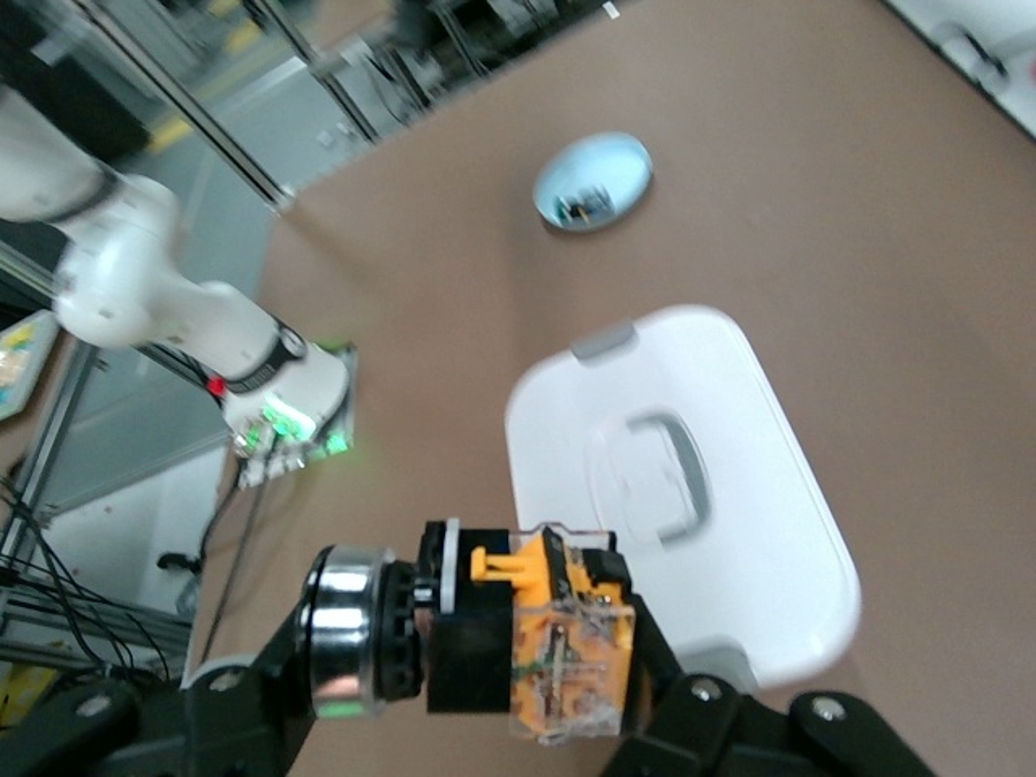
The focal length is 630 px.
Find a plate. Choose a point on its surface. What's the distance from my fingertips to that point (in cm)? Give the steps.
Where the fingertips would meet: pixel (480, 619), depth ≈ 16.4 cm
Plate: pixel (591, 185), depth ≈ 97.7 cm
Forward = object depth - fingertip depth = 97.7 - 16.4 = 81.3 cm
Right of the fingertips ≈ 11.9 cm
Down from the fingertips ≈ -38.1 cm
Straight-line distance = √(forward² + right² + down²) = √(81.3² + 11.9² + (-38.1)²) = 90.6 cm
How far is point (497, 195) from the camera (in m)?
1.089
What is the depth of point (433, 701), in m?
0.123
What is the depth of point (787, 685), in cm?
51.0
